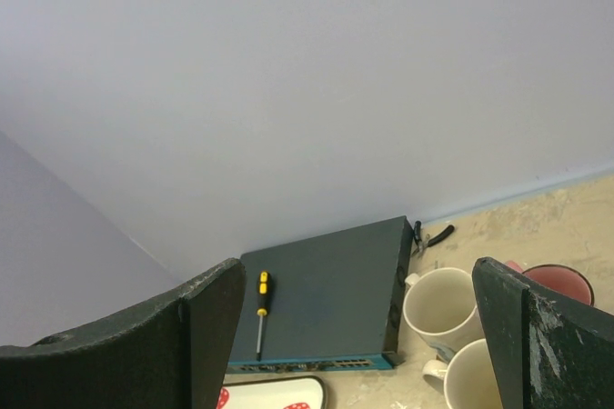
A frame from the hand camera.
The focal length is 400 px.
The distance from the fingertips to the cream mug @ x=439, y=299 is 0.377 meters.
